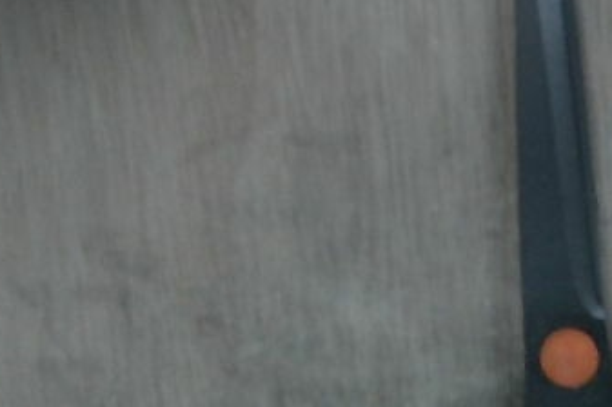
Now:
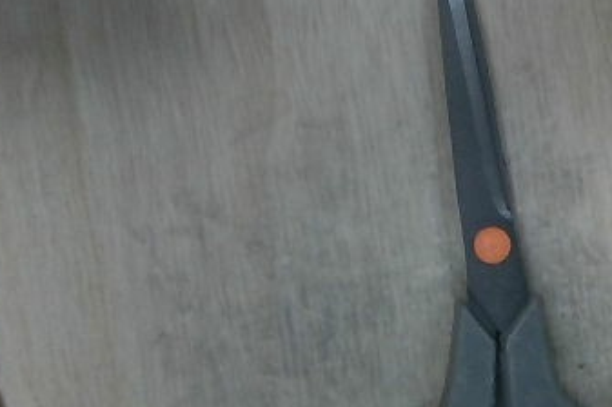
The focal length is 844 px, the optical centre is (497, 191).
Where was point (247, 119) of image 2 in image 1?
[208, 125]
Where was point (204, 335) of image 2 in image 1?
out of view
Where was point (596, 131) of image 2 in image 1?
out of view
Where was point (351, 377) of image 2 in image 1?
out of view
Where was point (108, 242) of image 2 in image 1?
out of view
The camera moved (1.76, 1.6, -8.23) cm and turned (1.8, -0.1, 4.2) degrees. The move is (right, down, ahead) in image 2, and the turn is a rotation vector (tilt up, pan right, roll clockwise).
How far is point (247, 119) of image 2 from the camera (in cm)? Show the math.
In image 1: (208, 125)
Lens distortion: small
With the camera's turn undone = (208, 125) rotated by (-1.8, 0.1, -4.2) degrees = (207, 173)
Shift in y = 173 - 119 = 54 px
Pixels from centre = 173 - 191 = -18 px
Depth = (focal length * move down - pixels from centre * move ahead) / shift = (844 * 1.6 - (-18) * (-8.23)) / 54 = (1350.4 - 148.14) / 54 = 1202.26 / 54 = 22.3 cm
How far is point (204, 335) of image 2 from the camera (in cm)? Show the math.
In image 1: out of view, so can't triangulate
Depth by eye: about 22.8 cm
